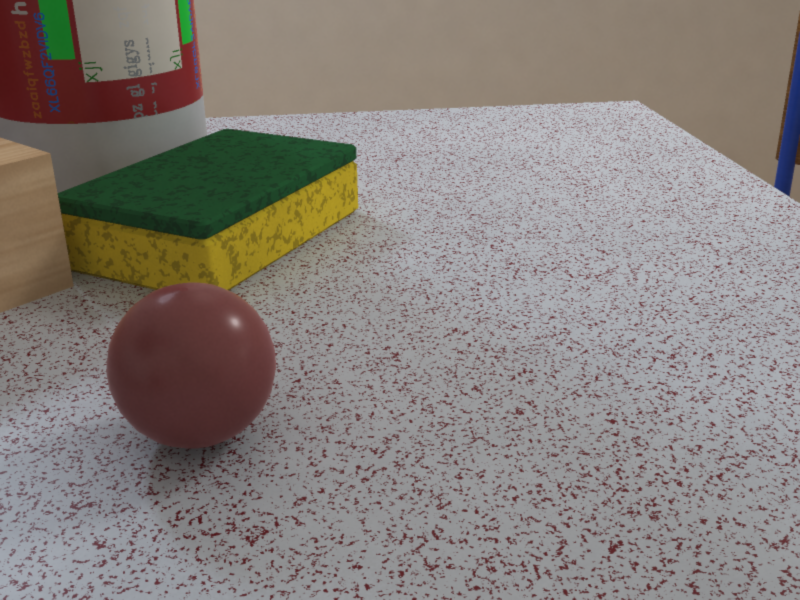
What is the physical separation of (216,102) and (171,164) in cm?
238.1

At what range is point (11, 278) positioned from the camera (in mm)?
298

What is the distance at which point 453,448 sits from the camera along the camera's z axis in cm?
22.5

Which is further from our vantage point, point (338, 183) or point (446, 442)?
point (338, 183)

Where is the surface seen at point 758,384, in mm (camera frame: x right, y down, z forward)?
(97, 23, 251)

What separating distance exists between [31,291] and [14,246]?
0.017m

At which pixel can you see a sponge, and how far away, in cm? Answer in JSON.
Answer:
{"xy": [208, 209], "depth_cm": 30.2}

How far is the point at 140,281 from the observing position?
312mm

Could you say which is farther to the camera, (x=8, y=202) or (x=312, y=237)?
(x=312, y=237)

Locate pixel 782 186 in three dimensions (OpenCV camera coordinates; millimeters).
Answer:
(664, -197, 1607)

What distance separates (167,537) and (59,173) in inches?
8.50

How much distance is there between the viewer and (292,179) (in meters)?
0.332

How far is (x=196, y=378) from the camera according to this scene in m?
0.204

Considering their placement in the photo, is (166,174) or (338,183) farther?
(338,183)

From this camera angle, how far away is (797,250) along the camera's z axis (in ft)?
1.110

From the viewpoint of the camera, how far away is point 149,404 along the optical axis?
206 mm

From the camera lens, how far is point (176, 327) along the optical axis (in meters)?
0.206

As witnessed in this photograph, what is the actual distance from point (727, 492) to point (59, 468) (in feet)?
0.508
